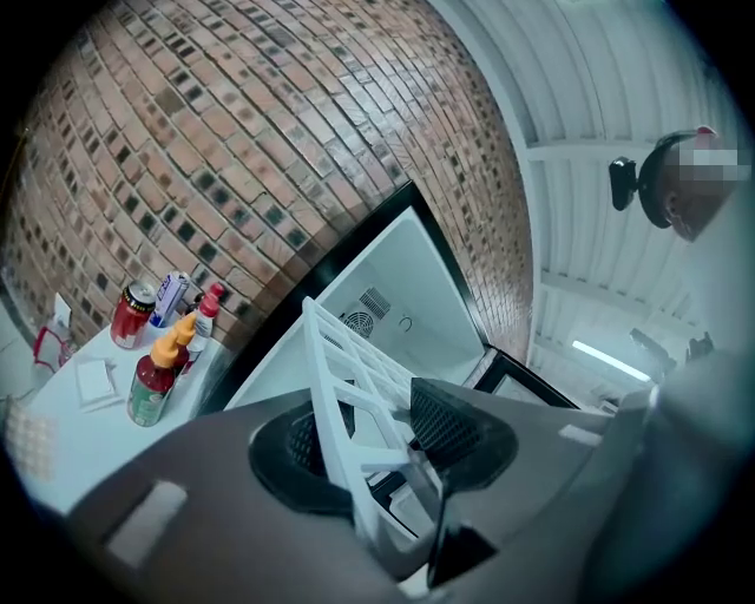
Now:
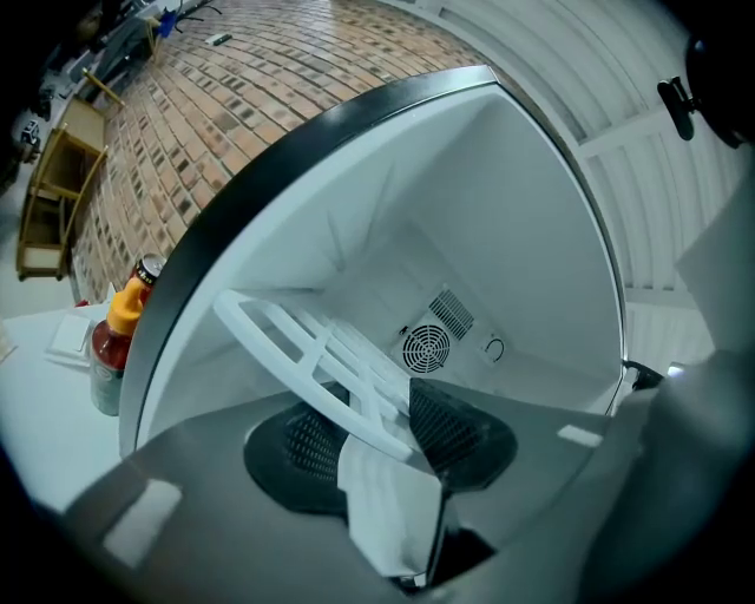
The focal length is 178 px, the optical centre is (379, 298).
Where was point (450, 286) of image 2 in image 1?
[374, 285]
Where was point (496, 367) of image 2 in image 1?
[406, 335]
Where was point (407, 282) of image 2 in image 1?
[345, 285]
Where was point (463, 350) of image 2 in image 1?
[383, 326]
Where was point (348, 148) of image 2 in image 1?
[325, 294]
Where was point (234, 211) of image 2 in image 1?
[285, 322]
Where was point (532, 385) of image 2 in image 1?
[428, 348]
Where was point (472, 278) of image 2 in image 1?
[390, 281]
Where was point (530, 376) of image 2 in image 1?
[428, 343]
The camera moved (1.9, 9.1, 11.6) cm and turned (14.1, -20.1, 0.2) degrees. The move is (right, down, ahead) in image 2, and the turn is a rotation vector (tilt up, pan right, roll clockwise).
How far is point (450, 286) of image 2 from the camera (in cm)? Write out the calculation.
In image 1: (374, 285)
Lens distortion: small
Corrected for the turn = (374, 285) rotated by (-14.1, 20.1, -0.2) degrees = (439, 330)
Parallax in y = 330 - 286 = 44 px
Pixels from centre = 330 - 298 = 32 px
Depth = (focal length × move down - pixels from centre × move ahead) / parallax = (178 × 9.1 - 32 × 11.6) / 44 = (1619.8 - 371.2) / 44 = 1248.6 / 44 = 28.4 cm
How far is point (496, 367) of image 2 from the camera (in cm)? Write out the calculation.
In image 1: (406, 335)
Lens distortion: too large to triangulate
Depth ≈ 30.4 cm
